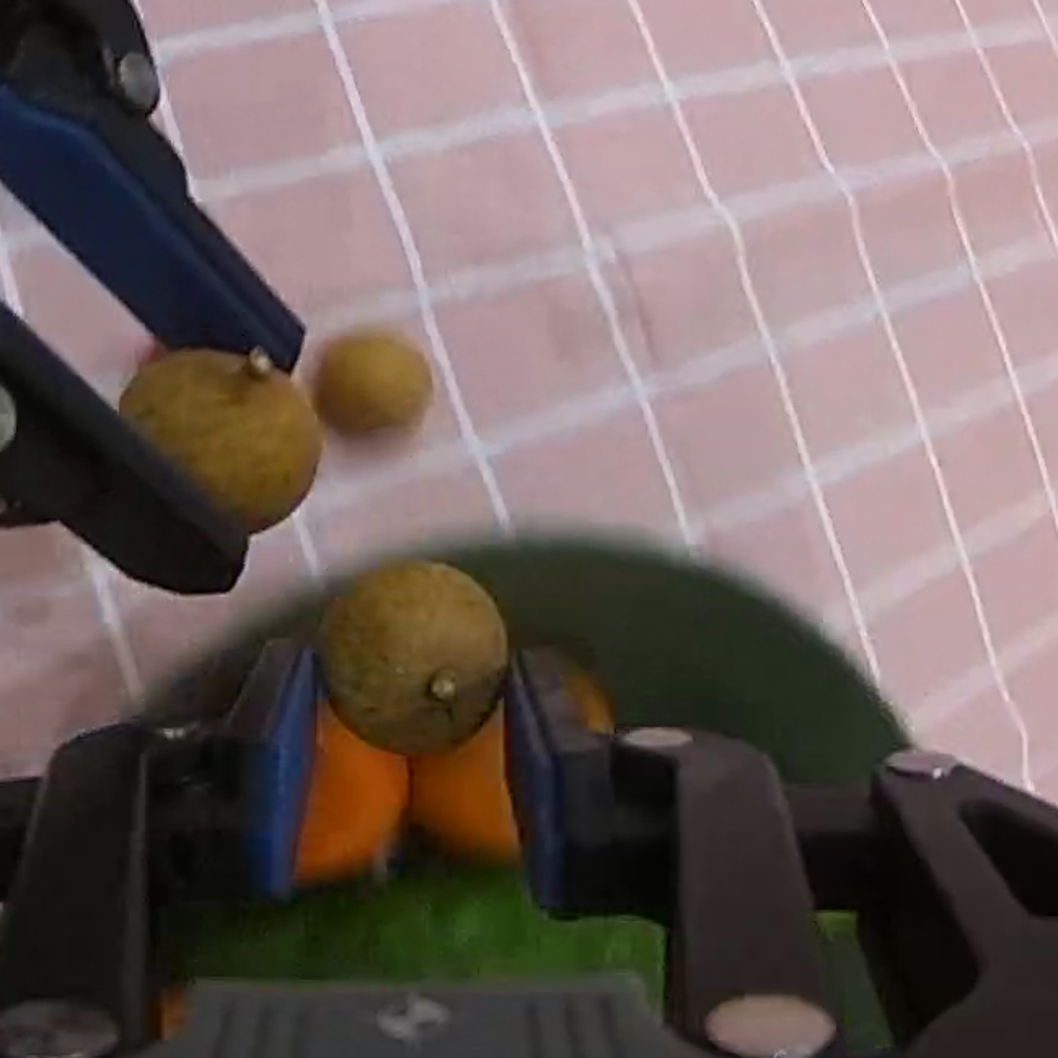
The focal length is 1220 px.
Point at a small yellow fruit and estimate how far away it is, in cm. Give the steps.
Pixel: (372, 377)
Opposite edges: (373, 331), (373, 436)
Size in pixels = 436 − 331 = 105 px
True size ≈ 2.3 cm
Depth = focal length × true size / size in pixels = 1220 × 2.3 / 105 = 26.7 cm
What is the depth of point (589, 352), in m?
0.31
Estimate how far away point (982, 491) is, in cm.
34.7
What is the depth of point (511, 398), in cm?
30.0
